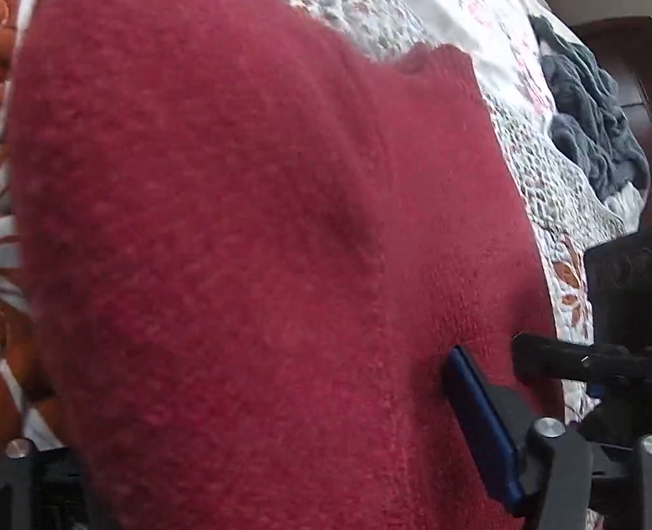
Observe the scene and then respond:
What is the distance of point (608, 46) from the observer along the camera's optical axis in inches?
44.76

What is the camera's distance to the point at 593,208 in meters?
0.714

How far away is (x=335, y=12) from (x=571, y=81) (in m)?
0.830

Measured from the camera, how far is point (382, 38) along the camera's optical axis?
231mm

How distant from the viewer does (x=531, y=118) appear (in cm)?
50.6

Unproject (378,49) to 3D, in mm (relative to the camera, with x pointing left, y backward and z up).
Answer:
(-33, -223, 137)

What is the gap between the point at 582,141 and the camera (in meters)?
0.684

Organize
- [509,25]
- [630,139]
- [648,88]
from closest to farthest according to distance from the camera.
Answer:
1. [509,25]
2. [630,139]
3. [648,88]

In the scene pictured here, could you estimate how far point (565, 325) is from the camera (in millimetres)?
411

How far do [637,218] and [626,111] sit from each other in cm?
47.4

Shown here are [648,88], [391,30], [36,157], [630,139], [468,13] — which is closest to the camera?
[36,157]

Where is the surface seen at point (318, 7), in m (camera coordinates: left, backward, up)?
(0.006, -0.198, 0.152)

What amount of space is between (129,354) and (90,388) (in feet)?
0.034

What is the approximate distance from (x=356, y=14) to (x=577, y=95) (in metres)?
0.812

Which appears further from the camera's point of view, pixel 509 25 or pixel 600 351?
pixel 509 25

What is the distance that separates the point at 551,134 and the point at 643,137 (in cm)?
91.3

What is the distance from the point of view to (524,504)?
67 mm

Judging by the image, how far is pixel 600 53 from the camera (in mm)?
1159

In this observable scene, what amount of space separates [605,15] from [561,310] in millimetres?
1709

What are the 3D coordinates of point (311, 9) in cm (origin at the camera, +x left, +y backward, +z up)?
(1.0, -19.3, 14.8)

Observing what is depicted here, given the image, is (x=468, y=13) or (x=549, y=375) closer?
(x=549, y=375)

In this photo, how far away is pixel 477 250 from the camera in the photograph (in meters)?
0.163

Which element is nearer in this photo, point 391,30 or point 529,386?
point 529,386
